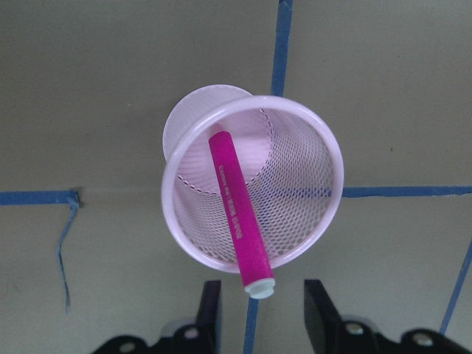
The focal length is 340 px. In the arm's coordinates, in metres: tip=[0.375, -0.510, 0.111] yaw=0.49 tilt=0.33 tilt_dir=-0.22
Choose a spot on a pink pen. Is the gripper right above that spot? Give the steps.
Pink pen: at (251, 254)
Spot straight below the gripper: (259, 294)
Error right in the image ≈ 0.000 m
Error up in the image ≈ 0.015 m
Image right, in the arm's axes = (cos(yaw), sin(yaw)) = (cos(0.49), sin(0.49)) = (0.882, 0.471)
Image up, in the arm's axes = (-sin(yaw), cos(yaw)) = (-0.471, 0.882)
Move = error right × image right + error up × image up = 0.000 × (0.882, 0.471) + 0.015 × (-0.471, 0.882) = (-0.007, 0.013) m
Goal = tip + move = (0.375, -0.510) + (-0.007, 0.013) = (0.368, -0.497) m
Distance to move = √((-0.007)² + 0.013²) = 0.015 m
Lined up (within 0.02 m)? 0.015 < 0.02, so yes
